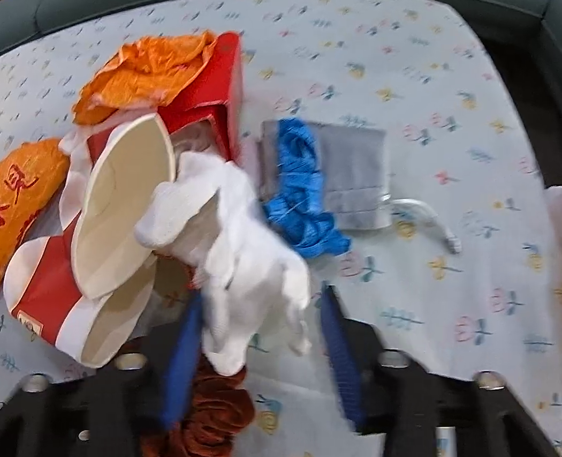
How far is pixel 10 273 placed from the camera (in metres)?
0.149

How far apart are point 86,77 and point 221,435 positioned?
1.175 ft

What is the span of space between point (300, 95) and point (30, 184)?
226 mm

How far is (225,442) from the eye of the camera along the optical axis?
0.449ft

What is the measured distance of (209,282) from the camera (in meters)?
0.140

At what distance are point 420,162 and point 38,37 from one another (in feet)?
3.509

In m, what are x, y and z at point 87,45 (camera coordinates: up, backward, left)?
(0.232, -0.323, 0.244)

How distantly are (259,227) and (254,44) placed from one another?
0.666 feet

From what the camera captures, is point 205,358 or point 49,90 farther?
point 49,90

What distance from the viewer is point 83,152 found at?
177mm

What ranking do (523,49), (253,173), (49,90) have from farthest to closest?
(523,49)
(49,90)
(253,173)

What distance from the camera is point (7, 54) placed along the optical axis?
14.38 inches

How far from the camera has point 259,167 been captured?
0.199 meters

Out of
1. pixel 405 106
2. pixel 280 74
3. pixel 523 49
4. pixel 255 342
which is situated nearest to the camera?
pixel 255 342

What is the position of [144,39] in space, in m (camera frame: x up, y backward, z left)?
(0.118, -0.171, 0.084)

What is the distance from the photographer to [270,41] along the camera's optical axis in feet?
0.907

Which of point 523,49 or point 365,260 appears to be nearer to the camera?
point 365,260

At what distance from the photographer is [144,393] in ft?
0.230

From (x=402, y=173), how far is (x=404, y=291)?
3.06 inches

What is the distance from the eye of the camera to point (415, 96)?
23.4 centimetres

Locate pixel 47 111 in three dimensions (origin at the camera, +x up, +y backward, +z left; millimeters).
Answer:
(125, -276, 250)

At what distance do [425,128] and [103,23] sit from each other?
0.425 m

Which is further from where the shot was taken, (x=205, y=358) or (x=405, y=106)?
(x=405, y=106)
